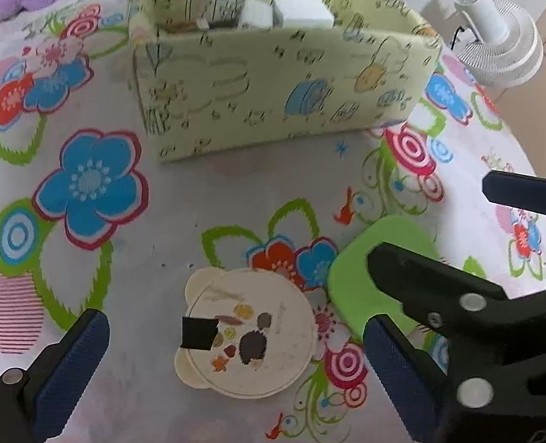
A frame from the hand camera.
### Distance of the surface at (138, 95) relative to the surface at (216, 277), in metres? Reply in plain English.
Approximately 0.106 m.

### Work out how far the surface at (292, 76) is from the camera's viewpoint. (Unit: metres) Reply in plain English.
Close to 0.152 m.

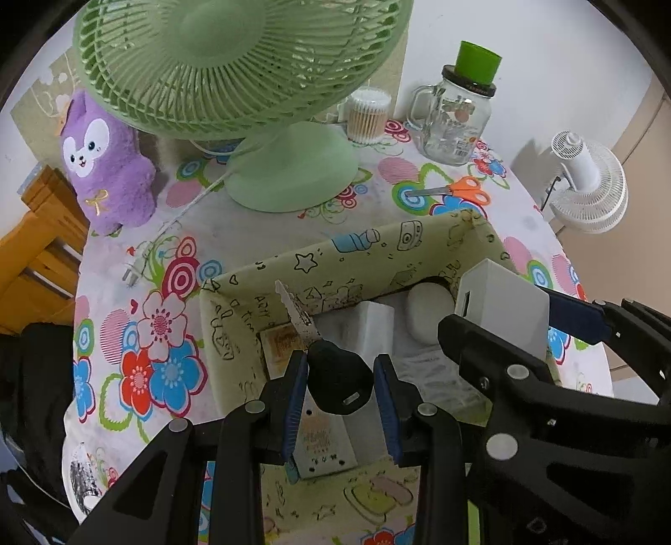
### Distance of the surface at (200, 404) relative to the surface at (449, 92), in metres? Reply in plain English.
Approximately 0.429 m.

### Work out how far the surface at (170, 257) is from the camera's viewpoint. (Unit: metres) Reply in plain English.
Close to 0.245 m.

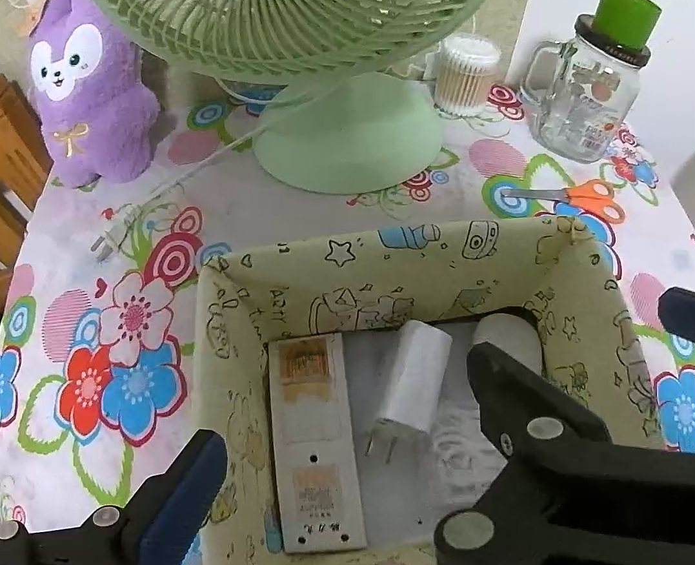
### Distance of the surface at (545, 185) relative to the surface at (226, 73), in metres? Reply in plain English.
Approximately 0.277 m.

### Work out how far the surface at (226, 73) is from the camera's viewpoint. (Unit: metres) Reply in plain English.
Close to 0.209 m.

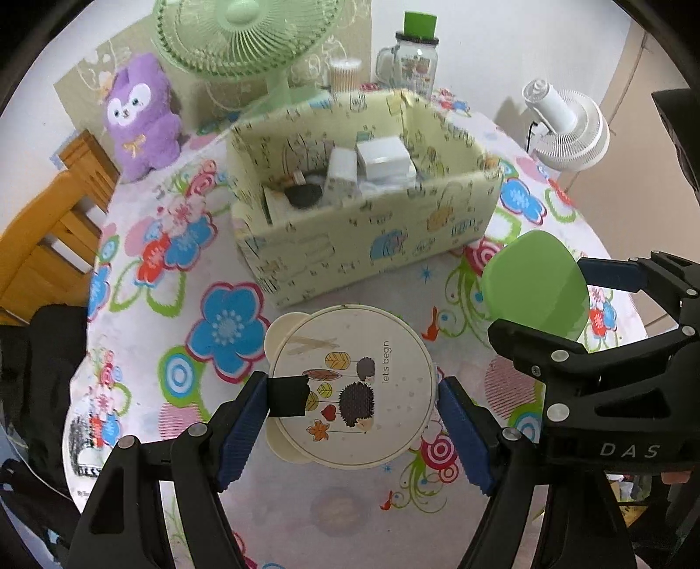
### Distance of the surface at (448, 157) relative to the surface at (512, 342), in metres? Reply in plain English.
Approximately 0.188 m.

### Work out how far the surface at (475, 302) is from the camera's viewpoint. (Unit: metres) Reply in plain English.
Close to 0.226 m.

